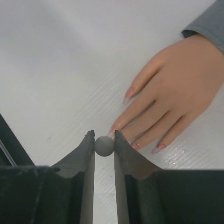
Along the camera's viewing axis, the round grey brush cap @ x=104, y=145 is 5.2 inches out.
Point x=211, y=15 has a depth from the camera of 7.7 inches.
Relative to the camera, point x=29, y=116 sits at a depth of 10.8 inches.
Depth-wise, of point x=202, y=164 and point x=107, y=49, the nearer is point x=202, y=164.
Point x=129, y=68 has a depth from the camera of 9.9 inches.
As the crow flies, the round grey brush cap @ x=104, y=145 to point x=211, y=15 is 7.1 inches.
